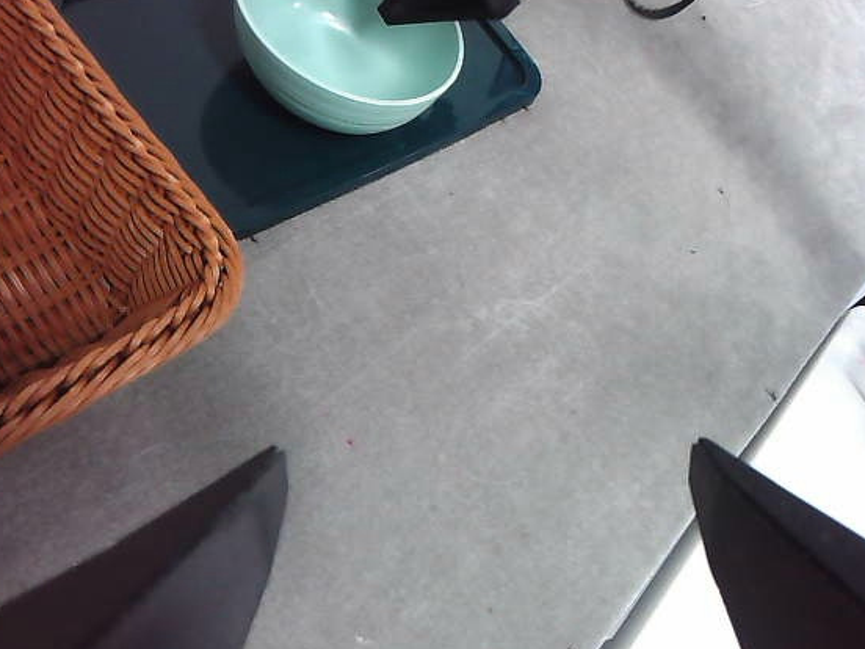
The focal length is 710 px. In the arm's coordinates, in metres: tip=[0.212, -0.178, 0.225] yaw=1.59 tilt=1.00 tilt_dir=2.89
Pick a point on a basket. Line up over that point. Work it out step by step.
Basket: at (112, 267)
Going straight down, the gripper lands at: (298, 635)
Error right in the picture ~ -0.101 m
Error up in the picture ~ 0.132 m
Picture right, in the arm's axes = (cos(yaw), sin(yaw)) = (cos(1.59), sin(1.59)) = (-0.019, 1.000)
Picture up, in the arm's axes = (-sin(yaw), cos(yaw)) = (-1.000, -0.019)
Move = error right * picture right + error up * picture up = -0.101 * (-0.019, 1.000) + 0.132 * (-1.000, -0.019) = (-0.130, -0.104) m
Goal = tip + move = (0.212, -0.178) + (-0.130, -0.104) = (0.082, -0.282) m
Distance to move = sqrt((-0.130)**2 + (-0.104)**2) = 0.166 m
Already lined up (within 0.02 m)? 0.166 >= 0.02, so no
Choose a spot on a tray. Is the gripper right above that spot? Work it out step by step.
Tray: at (154, 21)
Going straight down, the gripper lands at: (298, 635)
Error right in the picture ~ -0.122 m
Error up in the picture ~ 0.285 m
Picture right, in the arm's axes = (cos(yaw), sin(yaw)) = (cos(1.59), sin(1.59)) = (-0.019, 1.000)
Picture up, in the arm's axes = (-sin(yaw), cos(yaw)) = (-1.000, -0.019)
Move = error right * picture right + error up * picture up = -0.122 * (-0.019, 1.000) + 0.285 * (-1.000, -0.019) = (-0.283, -0.127) m
Goal = tip + move = (0.212, -0.178) + (-0.283, -0.127) = (-0.071, -0.305) m
Distance to move = sqrt((-0.283)**2 + (-0.127)**2) = 0.310 m
Lined up (within 0.02 m)? 0.310 >= 0.02, so no
